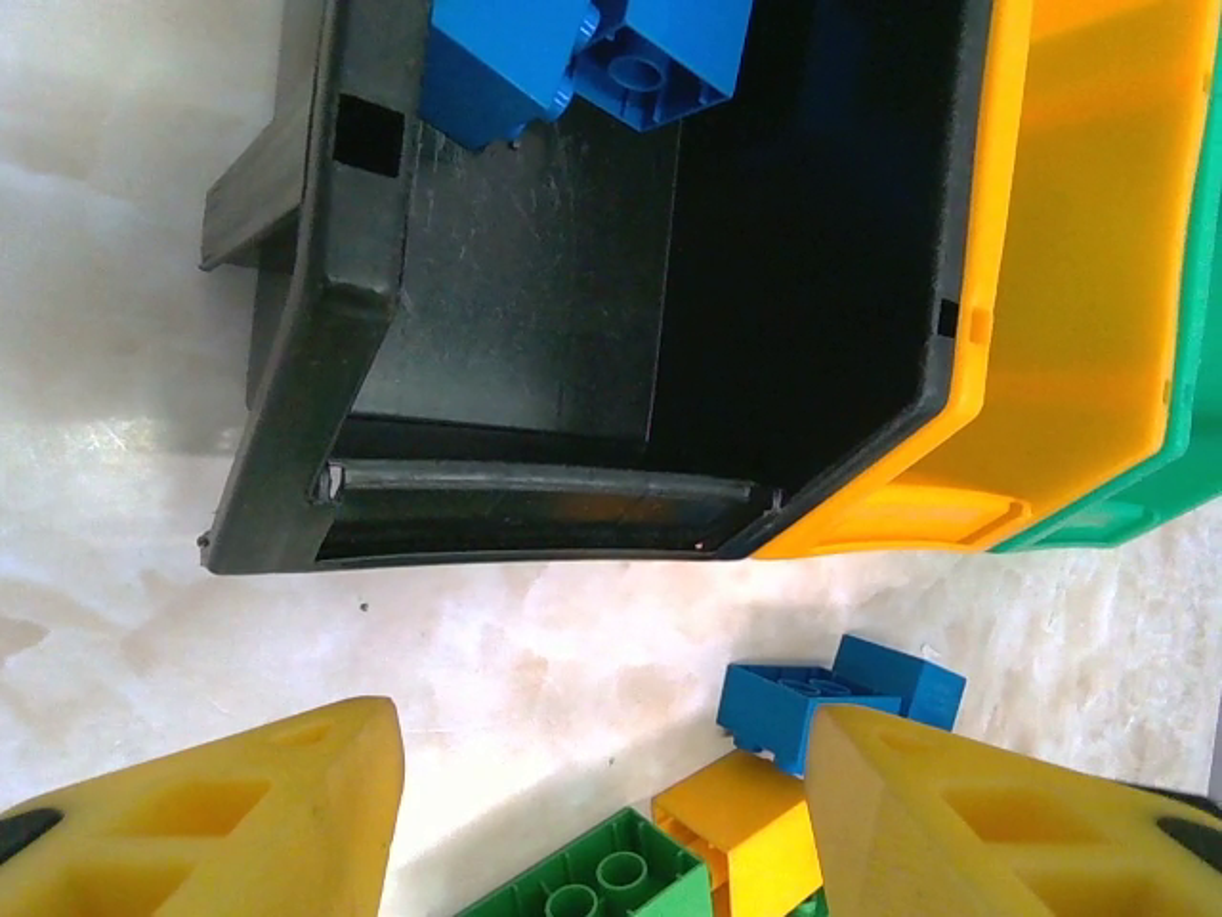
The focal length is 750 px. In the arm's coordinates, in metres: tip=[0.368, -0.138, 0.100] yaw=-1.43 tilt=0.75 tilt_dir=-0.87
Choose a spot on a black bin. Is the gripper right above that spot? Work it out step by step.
Black bin: pixel (306, 383)
Spot straight below the gripper: (355, 597)
Gap right in the picture ≈ -0.030 m
Gap up in the picture ≈ 0.045 m
Picture right, in the arm's axes = (cos(yaw), sin(yaw)) = (cos(-1.43), sin(-1.43)) = (0.140, -0.990)
Picture up, in the arm's axes = (-sin(yaw), cos(yaw)) = (0.990, 0.140)
Move = gap right × picture right + gap up × picture up = -0.030 × (0.140, -0.990) + 0.045 × (0.990, 0.140) = (0.040, 0.036) m
Goal = tip + move = (0.368, -0.138) + (0.040, 0.036) = (0.408, -0.102) m
Distance to move = √(0.040² + 0.036²) = 0.054 m
Lined up (within 0.02 m)? 0.054 ≥ 0.02, so no
